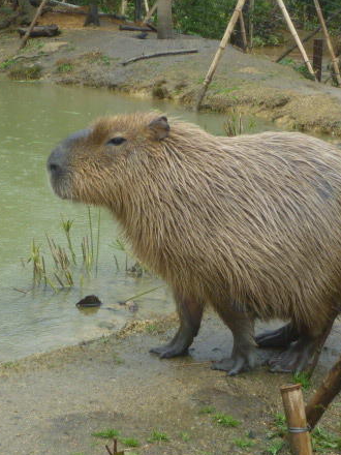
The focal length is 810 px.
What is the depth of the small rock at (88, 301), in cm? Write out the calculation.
Endpoints: (75, 303), (101, 301)
True span ≈ 18.1 cm
Span in pixels = √((101 - 75)² + (303 - 301)²) = 26 px
Depth = focal length × true span / span in pixels = 810 × 18.1 / 26 = 563.9 cm
